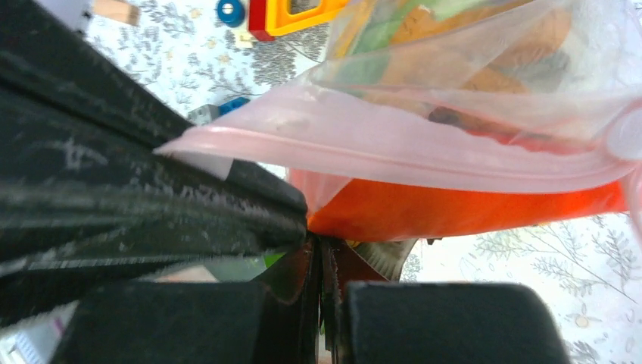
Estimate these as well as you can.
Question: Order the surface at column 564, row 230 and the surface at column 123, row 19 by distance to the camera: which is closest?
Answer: surface at column 564, row 230

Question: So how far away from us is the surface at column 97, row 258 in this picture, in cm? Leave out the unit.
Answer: 6.8

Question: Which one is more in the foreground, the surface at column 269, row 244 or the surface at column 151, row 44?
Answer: surface at column 269, row 244

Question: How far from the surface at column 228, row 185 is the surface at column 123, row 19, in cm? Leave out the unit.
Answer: 50.6

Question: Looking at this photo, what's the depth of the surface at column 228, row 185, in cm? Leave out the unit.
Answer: 7.0

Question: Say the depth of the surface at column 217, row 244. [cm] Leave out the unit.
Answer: 7.5

